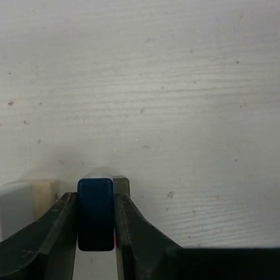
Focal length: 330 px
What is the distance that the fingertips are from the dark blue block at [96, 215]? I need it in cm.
roughly 0.9 centimeters
